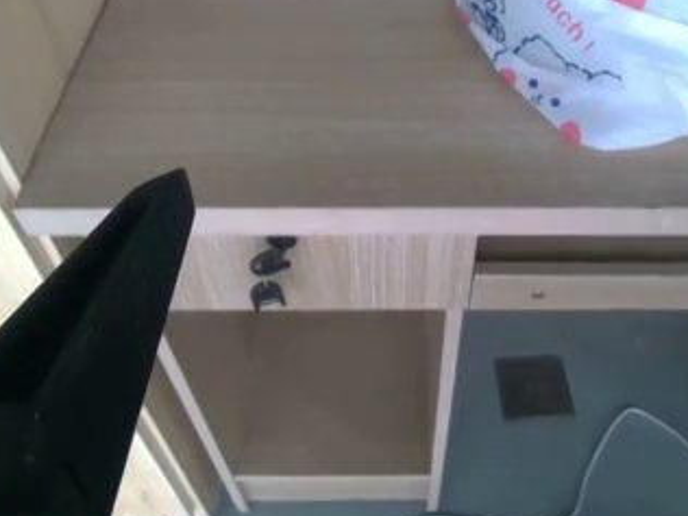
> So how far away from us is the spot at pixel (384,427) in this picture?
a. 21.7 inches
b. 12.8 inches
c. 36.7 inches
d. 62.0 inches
c. 36.7 inches
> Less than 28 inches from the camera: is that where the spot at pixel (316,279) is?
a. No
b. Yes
b. Yes
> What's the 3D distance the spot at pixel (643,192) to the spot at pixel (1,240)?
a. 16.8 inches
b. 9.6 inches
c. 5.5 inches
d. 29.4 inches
a. 16.8 inches
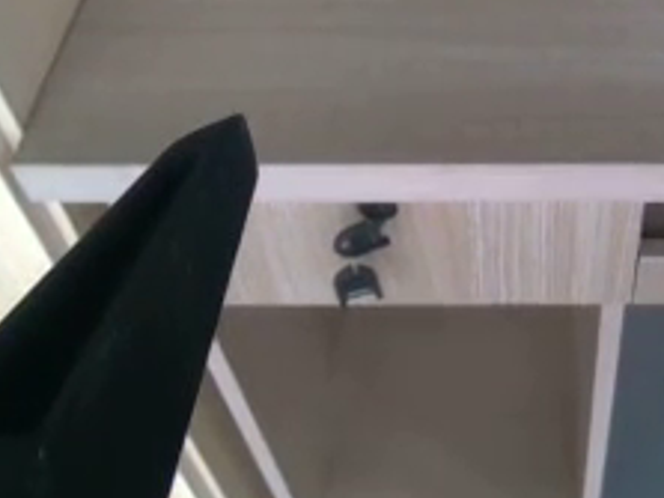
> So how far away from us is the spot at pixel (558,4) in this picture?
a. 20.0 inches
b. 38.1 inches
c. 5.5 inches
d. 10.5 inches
a. 20.0 inches
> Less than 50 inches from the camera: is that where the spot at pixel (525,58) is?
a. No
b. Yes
b. Yes
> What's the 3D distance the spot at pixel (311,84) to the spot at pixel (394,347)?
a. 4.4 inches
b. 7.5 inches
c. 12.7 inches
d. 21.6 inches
d. 21.6 inches
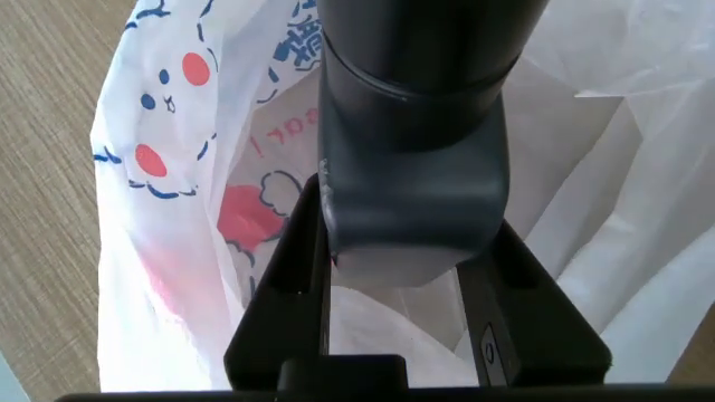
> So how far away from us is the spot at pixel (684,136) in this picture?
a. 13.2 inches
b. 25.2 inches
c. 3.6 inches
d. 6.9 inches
d. 6.9 inches
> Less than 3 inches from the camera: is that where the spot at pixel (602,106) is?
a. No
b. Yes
a. No
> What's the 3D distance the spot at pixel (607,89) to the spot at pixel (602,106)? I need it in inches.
0.4 inches.
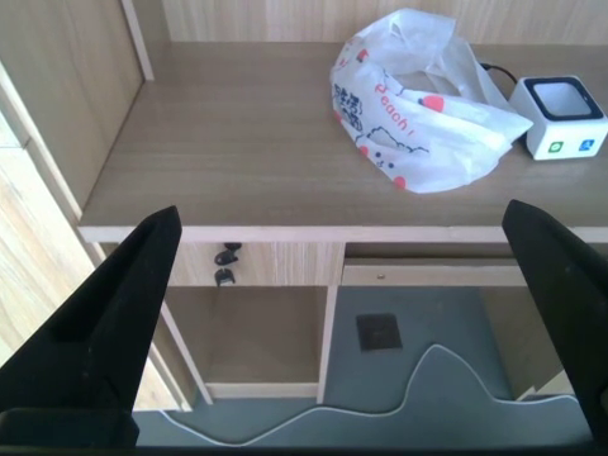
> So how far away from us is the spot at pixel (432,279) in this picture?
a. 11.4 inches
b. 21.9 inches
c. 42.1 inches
b. 21.9 inches
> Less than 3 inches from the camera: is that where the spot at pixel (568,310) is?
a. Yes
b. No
b. No
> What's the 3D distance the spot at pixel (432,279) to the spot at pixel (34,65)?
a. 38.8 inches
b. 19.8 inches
b. 19.8 inches
